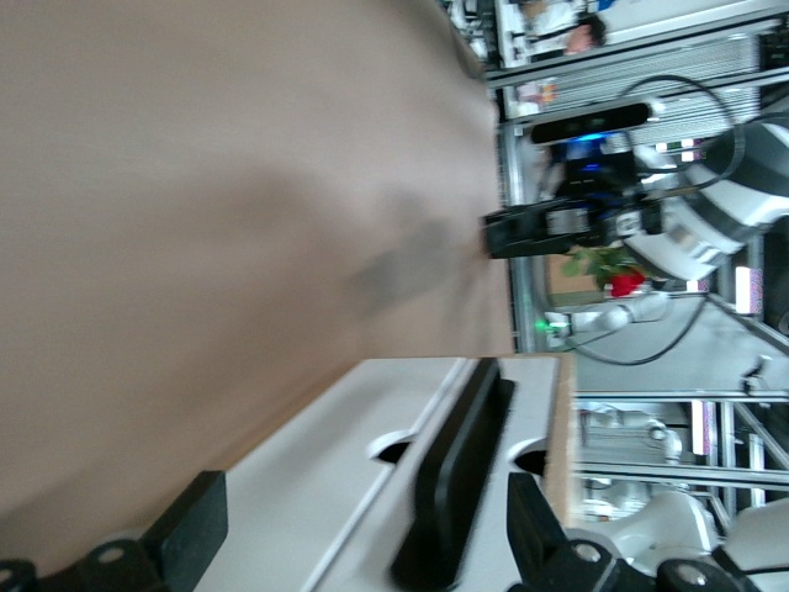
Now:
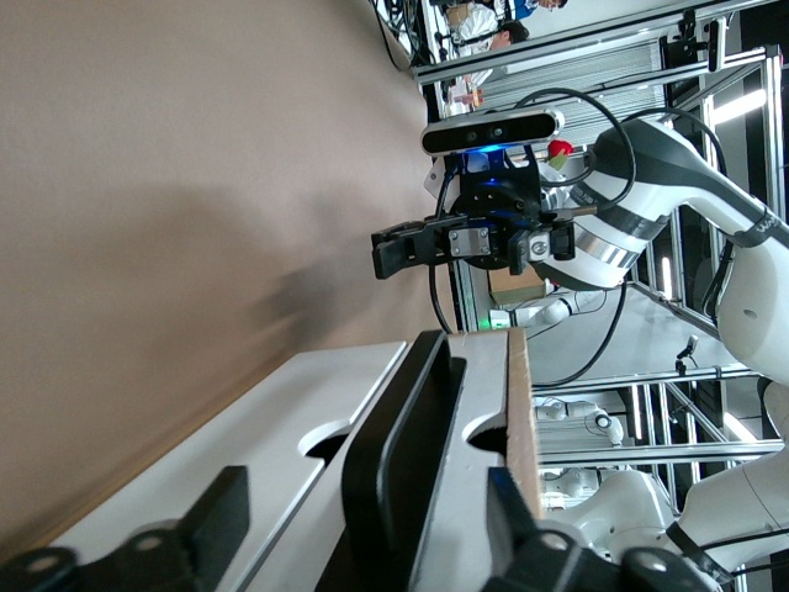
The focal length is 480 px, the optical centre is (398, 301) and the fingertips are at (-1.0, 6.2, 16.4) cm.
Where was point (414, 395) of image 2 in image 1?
[472, 415]
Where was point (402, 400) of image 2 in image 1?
[461, 418]
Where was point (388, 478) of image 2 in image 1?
[447, 490]
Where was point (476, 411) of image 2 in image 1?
[522, 434]
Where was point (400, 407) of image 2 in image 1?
[459, 424]
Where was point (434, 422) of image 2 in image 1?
[485, 441]
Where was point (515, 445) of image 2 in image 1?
[552, 471]
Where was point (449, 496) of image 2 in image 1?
[494, 508]
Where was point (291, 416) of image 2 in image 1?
[361, 421]
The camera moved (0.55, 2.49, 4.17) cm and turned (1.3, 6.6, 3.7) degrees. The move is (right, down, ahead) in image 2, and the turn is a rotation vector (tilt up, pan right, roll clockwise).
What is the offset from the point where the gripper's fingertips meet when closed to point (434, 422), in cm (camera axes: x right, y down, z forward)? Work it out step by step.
In image 1: (485, 441)
Lens distortion: small
With the camera's turn undone = (485, 441) rotated by (-1.3, -6.6, -3.7) degrees = (438, 447)
Disparity in y = 447 - 422 = 25 px
Pixels from centre = 447 - 301 = 146 px
Depth = (focal length * move down - pixels from centre * move ahead) / disparity = (480 * 2.49 - 146 * 4.17) / 25 = (1195.2 - 608.82) / 25 = 586.38 / 25 = 23.5 cm
Right of the camera = (x - centre x) * depth / focal length = (434 - 398) * 23.5 / 480 = 1.8 cm
Down from the camera = (y - centre y) * depth / focal length = (422 - 301) * 23.5 / 480 = 5.9 cm
Offset = (right, down, depth) - fingertips = (1.8, 5.9, 23.5) - (-1.0, 6.2, 16.4) = (2.8, -0.3, 7.1) cm
Is that point where the fingertips would close? no
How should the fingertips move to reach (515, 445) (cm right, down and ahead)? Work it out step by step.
In image 1: (552, 471)
Lens distortion: small
With the camera's turn undone = (552, 471) rotated by (-1.3, -6.6, -3.7) degrees = (505, 470)
Disparity in y = 470 - 445 = 25 px
Pixels from centre = 470 - 301 = 169 px
Depth = (focal length * move down - pixels from centre * move ahead) / disparity = (480 * 2.49 - 169 * 4.17) / 25 = (1195.2 - 704.73) / 25 = 490.47 / 25 = 19.6 cm
Right of the camera = (x - centre x) * depth / focal length = (515 - 398) * 19.6 / 480 = 4.8 cm
Down from the camera = (y - centre y) * depth / focal length = (445 - 301) * 19.6 / 480 = 5.9 cm
Offset = (right, down, depth) - fingertips = (4.8, 5.9, 19.6) - (-1.0, 6.2, 16.4) = (5.8, -0.3, 3.2) cm
Is that point where the fingertips would close? no
